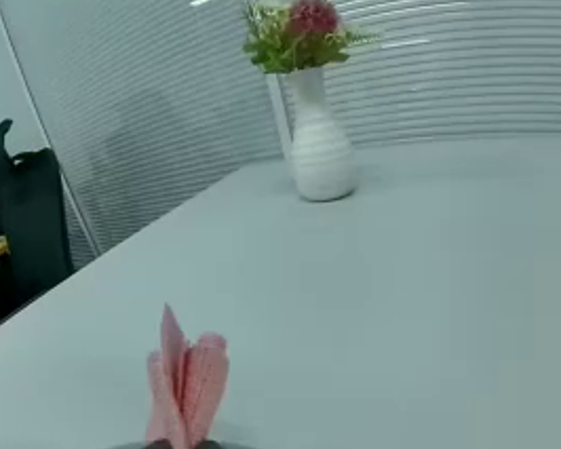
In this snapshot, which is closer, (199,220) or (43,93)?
(199,220)

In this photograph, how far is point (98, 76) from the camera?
112.3 centimetres

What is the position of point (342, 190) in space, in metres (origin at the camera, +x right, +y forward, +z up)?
(0.101, 0.540, 0.055)

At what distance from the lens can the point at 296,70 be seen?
1.590 ft

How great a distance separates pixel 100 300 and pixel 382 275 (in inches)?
13.43

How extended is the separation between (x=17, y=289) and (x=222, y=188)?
3.125ft

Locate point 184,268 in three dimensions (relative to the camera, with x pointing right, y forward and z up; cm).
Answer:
(-12.5, 40.4, -5.7)

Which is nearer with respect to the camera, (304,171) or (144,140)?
(304,171)

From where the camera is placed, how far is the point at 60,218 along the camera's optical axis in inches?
34.28

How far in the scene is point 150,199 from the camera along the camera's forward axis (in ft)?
4.22

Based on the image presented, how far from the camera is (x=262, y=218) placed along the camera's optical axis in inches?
20.98

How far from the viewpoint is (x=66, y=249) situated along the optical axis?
35.29 inches

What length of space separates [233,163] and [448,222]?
83.3cm

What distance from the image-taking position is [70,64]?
1.13 metres

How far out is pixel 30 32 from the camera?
1.11m

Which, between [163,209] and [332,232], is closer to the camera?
[332,232]

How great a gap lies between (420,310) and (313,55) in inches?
15.37

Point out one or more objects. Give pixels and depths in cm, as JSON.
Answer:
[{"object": "small white vase", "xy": [321, 152], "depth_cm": 51.6}]
